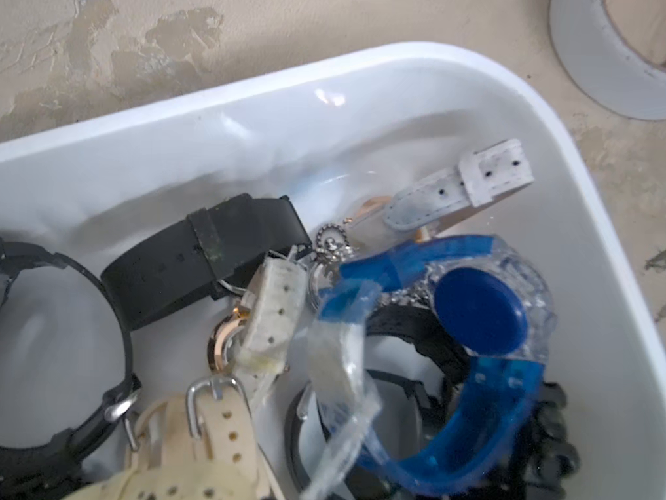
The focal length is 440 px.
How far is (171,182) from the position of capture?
6.19 inches

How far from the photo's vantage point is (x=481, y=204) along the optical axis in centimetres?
14.9

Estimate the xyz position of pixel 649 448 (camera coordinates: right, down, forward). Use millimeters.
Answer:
(89, 54, 146)

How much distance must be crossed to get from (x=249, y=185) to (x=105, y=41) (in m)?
0.10

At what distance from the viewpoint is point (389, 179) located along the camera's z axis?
0.21 m

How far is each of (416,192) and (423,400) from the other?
71 mm

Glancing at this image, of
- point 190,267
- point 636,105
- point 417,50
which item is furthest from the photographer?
point 636,105

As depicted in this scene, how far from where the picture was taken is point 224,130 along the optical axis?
14.4cm

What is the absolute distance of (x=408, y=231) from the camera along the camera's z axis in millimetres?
165

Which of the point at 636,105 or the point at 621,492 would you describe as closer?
the point at 621,492

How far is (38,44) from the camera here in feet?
0.60

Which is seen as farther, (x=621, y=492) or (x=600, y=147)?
(x=600, y=147)

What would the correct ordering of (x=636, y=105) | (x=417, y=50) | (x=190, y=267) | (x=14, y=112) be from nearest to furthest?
(x=190, y=267)
(x=417, y=50)
(x=14, y=112)
(x=636, y=105)

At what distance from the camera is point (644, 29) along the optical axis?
26.4 cm

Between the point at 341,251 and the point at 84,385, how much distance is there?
11.5cm

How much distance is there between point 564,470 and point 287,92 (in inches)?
5.50

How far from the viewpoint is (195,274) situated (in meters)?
0.13

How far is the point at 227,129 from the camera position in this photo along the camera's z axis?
0.14m

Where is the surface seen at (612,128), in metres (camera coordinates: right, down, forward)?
(0.131, -0.054, 0.247)

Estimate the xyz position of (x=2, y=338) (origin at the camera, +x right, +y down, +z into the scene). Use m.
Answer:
(-0.130, 0.033, 0.151)

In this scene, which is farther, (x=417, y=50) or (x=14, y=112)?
(x=14, y=112)

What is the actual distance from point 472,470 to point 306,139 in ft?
0.39

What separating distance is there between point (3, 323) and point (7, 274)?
39 millimetres
